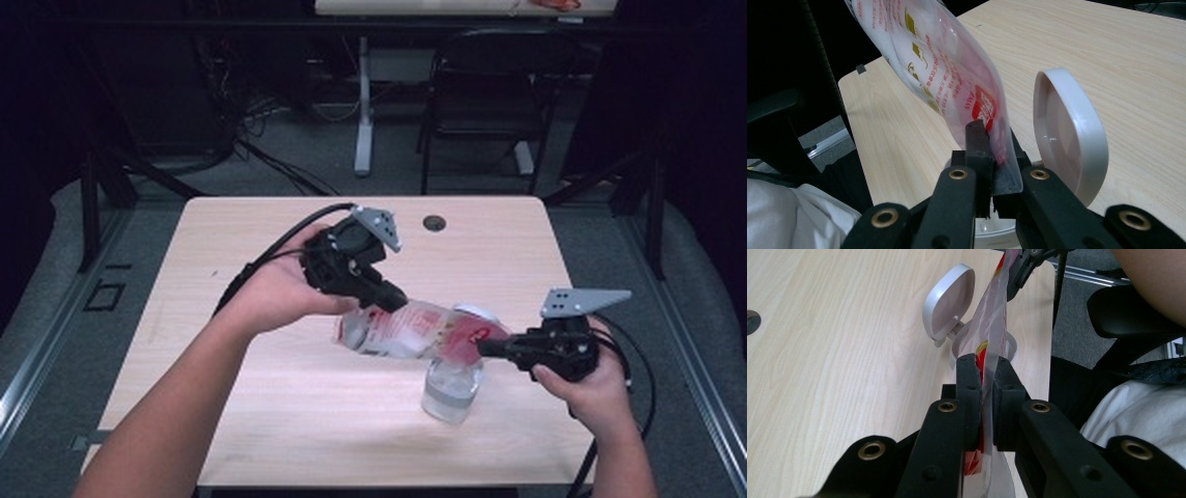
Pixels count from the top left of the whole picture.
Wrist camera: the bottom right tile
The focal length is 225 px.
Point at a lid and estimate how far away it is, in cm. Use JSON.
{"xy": [949, 300], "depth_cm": 21.9}
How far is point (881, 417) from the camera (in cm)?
33.8
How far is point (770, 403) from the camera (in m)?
0.332
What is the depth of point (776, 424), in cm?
32.4
